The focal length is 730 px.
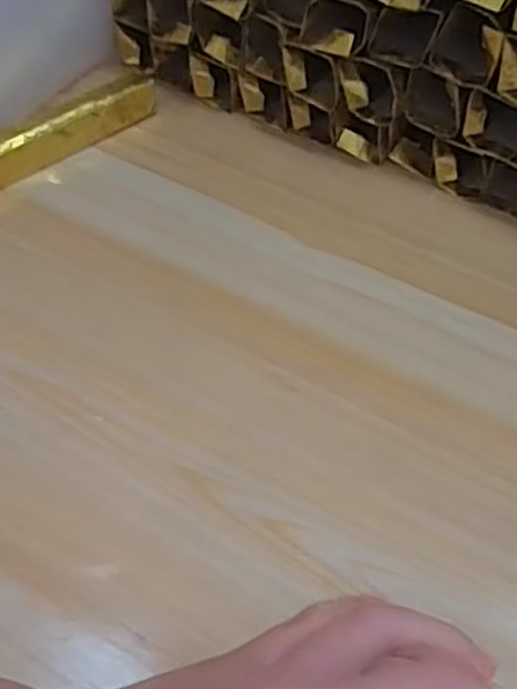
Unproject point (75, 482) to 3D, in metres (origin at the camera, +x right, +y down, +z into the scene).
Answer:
(-0.071, 0.054, 0.274)

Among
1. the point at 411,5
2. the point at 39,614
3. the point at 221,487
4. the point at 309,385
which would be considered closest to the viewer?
the point at 39,614

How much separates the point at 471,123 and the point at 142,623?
0.918 ft

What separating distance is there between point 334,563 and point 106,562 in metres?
0.083

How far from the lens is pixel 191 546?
10.31 inches

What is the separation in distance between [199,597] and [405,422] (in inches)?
4.46

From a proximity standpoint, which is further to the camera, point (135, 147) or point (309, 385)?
point (135, 147)

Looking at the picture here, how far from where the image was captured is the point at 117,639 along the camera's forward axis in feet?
0.781

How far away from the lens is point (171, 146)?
1.374 ft

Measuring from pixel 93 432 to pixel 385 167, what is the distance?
22.4 centimetres

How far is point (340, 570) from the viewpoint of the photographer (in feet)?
0.860

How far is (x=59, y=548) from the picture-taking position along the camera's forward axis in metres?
0.258

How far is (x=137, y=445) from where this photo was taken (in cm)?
28.7

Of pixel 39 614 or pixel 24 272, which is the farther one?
pixel 24 272

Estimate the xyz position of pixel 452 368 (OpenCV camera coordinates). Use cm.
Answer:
(8.4, 1.2, 32.5)

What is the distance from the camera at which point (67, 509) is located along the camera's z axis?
267 millimetres

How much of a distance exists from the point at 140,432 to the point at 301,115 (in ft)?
0.725

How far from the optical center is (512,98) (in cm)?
35.4

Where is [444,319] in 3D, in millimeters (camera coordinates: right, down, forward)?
(84, -10, 340)

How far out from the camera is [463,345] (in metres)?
0.332

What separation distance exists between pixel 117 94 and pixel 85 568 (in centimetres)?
26.9

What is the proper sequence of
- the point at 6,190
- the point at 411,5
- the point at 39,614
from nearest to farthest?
the point at 39,614 → the point at 411,5 → the point at 6,190

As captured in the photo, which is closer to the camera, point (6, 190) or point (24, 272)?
point (24, 272)
